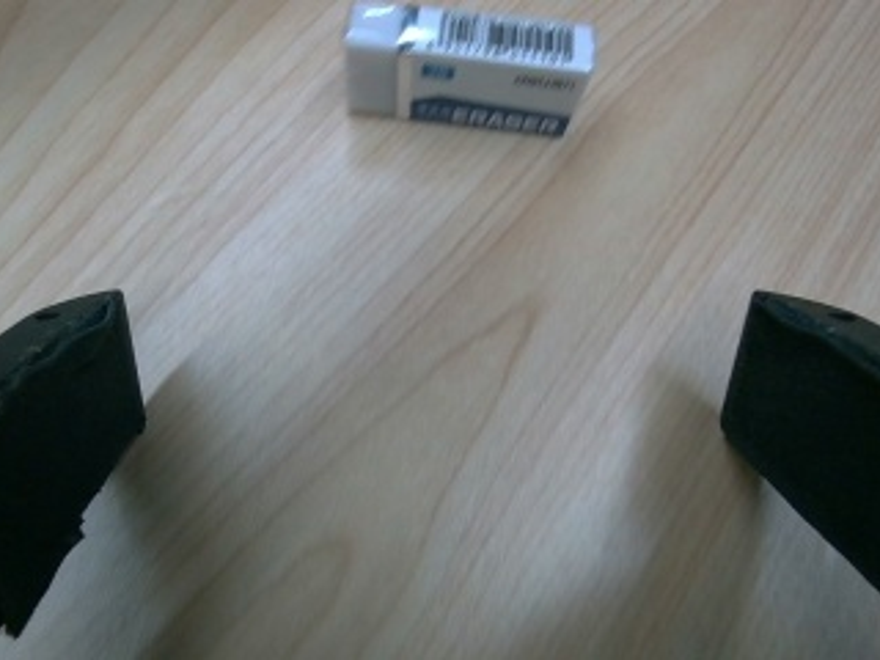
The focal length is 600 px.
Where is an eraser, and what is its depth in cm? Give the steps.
Pixel: (471, 75)
Endpoints: (345, 54), (585, 82)
Span in pixels = √((585 - 345)² + (82 - 54)²) = 242 px
Real span ≈ 4.2 cm
Depth = focal length × real span / span in pixels = 600 × 4.2 / 242 = 10.4 cm
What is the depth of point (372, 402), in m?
0.096
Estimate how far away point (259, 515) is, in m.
0.089
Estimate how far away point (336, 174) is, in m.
0.113
